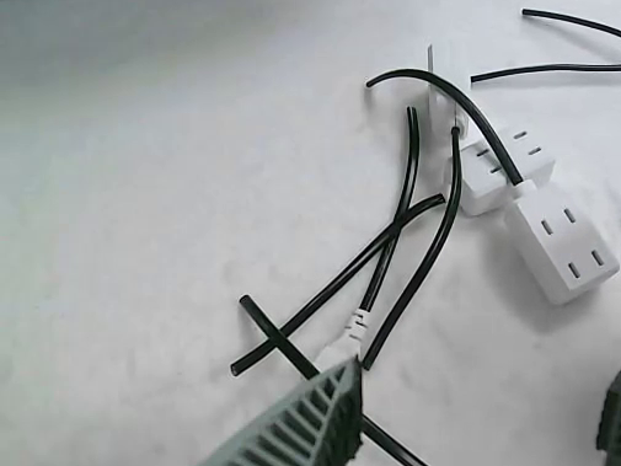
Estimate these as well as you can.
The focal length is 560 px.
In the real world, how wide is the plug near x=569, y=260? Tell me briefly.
It measures about 2.9 centimetres.
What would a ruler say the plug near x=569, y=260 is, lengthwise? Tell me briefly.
Probably 5.2 centimetres.
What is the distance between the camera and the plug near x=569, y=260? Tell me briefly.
21.8 centimetres.
